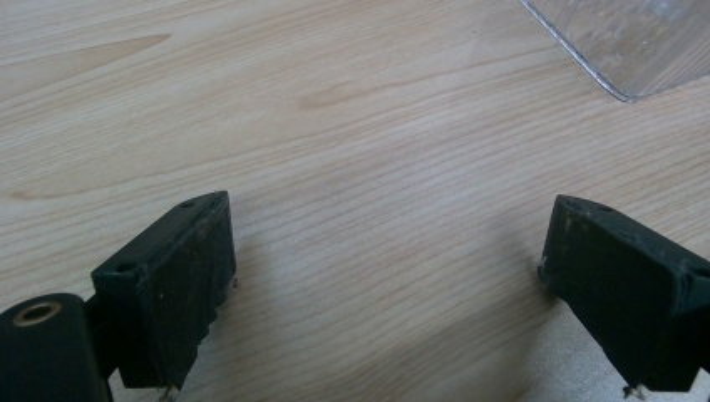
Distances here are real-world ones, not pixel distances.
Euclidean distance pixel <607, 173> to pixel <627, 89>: 3.5 cm.
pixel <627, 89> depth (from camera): 12.8 cm.
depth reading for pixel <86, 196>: 11.2 cm.
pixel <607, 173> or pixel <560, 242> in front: Pixel <560, 242>.
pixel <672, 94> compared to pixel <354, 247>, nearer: Pixel <354, 247>.
